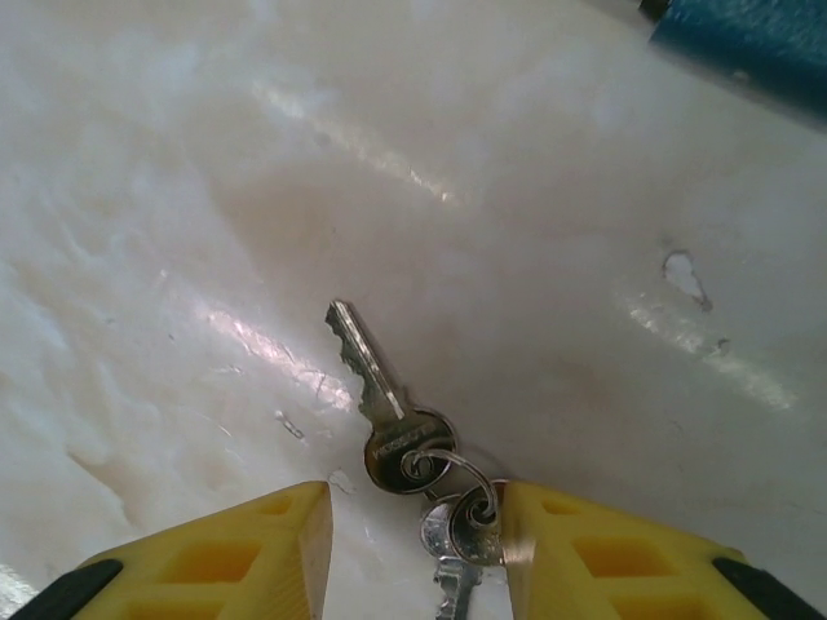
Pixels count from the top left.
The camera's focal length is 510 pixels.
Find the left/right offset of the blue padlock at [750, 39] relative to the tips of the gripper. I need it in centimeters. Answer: Right by 5 cm.
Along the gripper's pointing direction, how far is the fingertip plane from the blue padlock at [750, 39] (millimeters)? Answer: About 14 mm.
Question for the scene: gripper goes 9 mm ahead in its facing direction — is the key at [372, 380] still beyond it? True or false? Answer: True.
